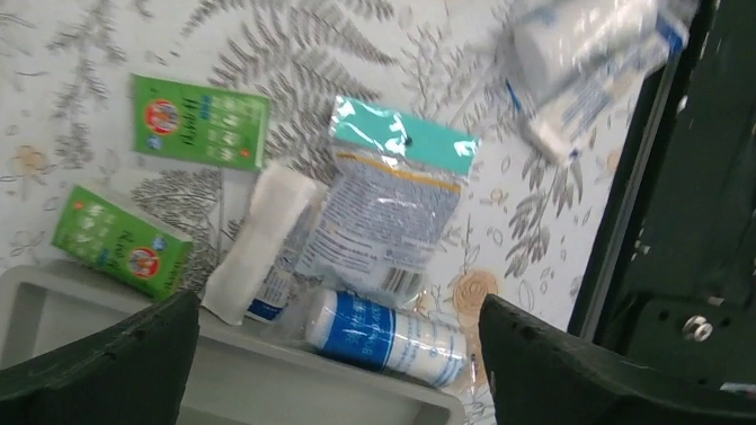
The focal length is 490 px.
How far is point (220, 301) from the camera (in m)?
0.25
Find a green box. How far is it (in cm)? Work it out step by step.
Location: (198, 124)
Edge pixels: (135, 113), (266, 135)
Apparent span = √((266 − 135)² + (135 − 113)²) = 133 px
Physical span ≈ 5.9 cm
Depth = focal length × physical span / apparent span = 490 × 5.9 / 133 = 21.7 cm
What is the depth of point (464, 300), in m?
0.27
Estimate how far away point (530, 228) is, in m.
0.27
